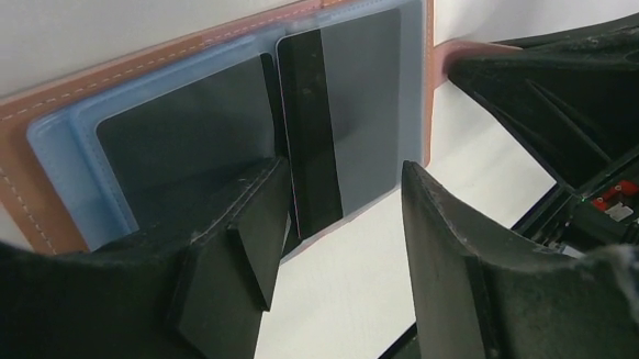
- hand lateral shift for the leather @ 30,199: Left 74mm
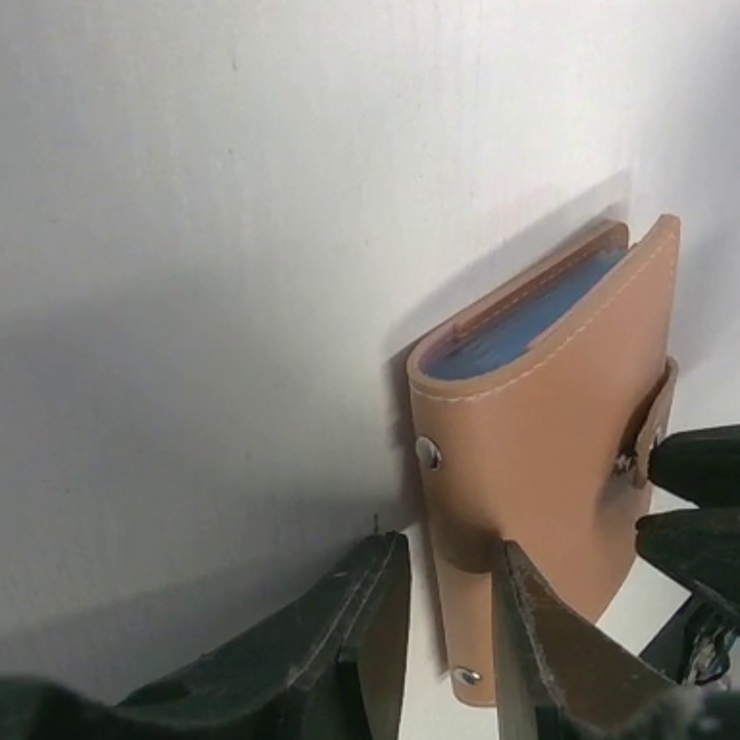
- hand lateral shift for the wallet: Right 18mm
